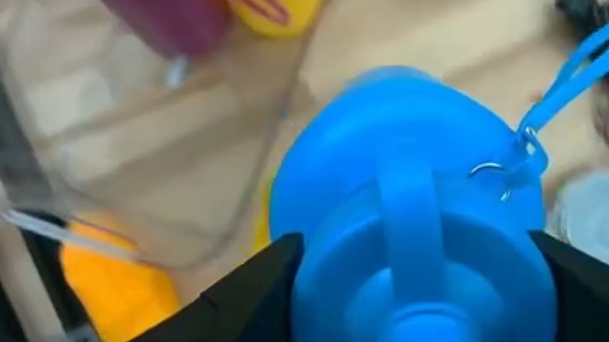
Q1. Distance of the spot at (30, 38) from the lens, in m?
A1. 0.405 meters

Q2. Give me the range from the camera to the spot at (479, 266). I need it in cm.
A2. 7.9 centimeters

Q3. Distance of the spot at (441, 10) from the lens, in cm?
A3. 39.2 centimeters

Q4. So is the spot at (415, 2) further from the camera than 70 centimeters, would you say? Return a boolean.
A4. False

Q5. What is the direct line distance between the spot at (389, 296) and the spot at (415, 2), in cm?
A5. 35.9 centimeters

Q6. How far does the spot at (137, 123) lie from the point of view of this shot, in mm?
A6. 396 millimeters

